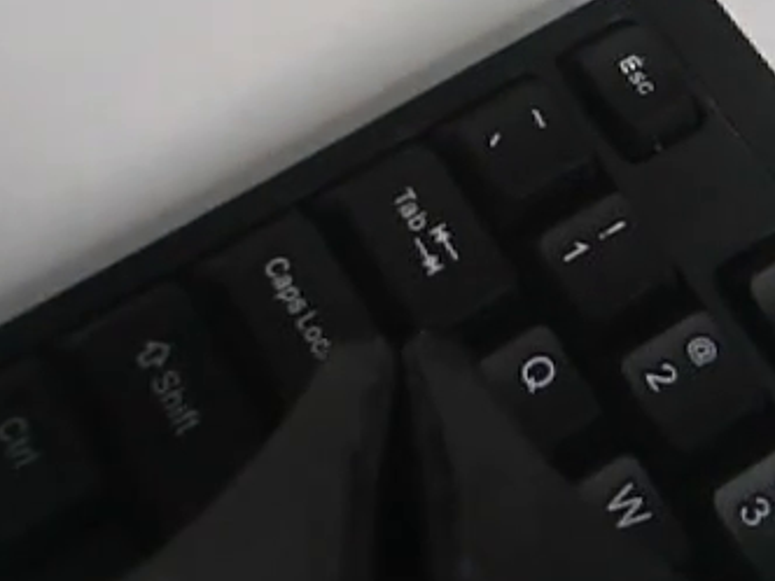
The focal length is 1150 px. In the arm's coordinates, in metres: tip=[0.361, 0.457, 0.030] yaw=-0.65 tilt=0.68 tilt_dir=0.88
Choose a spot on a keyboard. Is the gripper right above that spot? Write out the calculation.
Keyboard: pixel (638, 85)
Spot straight below the gripper: (374, 496)
Gap right in the picture ≈ 0.035 m
Gap up in the picture ≈ 0.056 m
Picture right, in the arm's axes = (cos(yaw), sin(yaw)) = (cos(-0.65), sin(-0.65)) = (0.796, -0.605)
Picture up, in the arm's axes = (-sin(yaw), cos(yaw)) = (0.605, 0.796)
Move = gap right · picture right + gap up · picture up = 0.035 · (0.796, -0.605) + 0.056 · (0.605, 0.796) = (0.062, 0.023) m
Goal = tip + move = (0.361, 0.457) + (0.062, 0.023) = (0.423, 0.480) m
Length of the move = √(0.062² + 0.023²) = 0.066 m
Lined up (within 0.02 m)? 0.066 ≥ 0.02, so no
